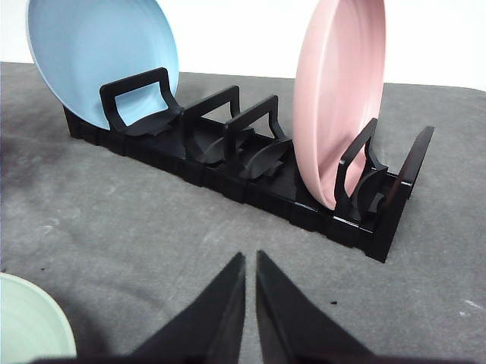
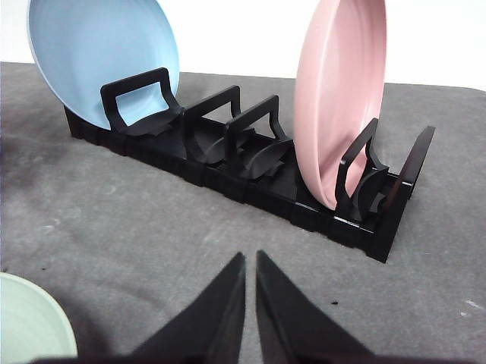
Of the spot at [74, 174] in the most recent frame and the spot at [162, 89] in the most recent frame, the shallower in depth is the spot at [74, 174] in the most recent frame.
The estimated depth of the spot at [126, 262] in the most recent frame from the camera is 27.4cm.
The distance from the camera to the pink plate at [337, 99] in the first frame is 33.4cm.
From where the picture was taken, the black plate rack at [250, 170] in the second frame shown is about 34.6cm away.
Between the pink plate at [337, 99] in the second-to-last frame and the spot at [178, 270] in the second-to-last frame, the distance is 21.6cm.
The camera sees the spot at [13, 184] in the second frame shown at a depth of 35.2cm.
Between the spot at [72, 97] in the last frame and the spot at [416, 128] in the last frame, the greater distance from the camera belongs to the spot at [416, 128] in the last frame.
